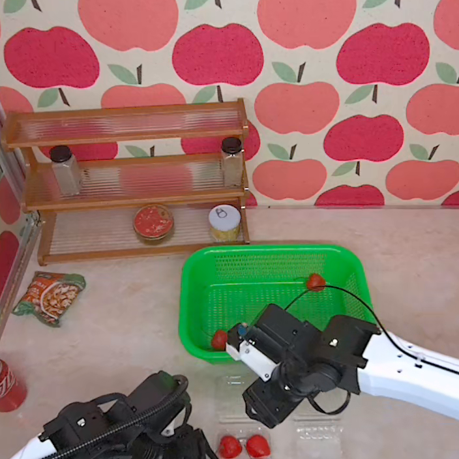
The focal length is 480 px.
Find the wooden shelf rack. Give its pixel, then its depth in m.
(102, 182), 1.168 m
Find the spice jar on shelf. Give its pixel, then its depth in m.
(232, 154), 1.002 m
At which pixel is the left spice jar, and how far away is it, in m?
(62, 158), 0.986 m
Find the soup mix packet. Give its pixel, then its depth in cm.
(50, 296), 104.0 cm
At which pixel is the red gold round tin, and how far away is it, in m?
(153, 223), 1.138 m
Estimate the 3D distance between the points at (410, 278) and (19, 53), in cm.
96.1
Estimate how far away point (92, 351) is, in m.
0.985
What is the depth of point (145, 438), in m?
0.613
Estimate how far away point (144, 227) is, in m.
1.132
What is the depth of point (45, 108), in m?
1.047
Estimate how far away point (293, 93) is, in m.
1.037
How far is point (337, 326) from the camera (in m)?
0.574
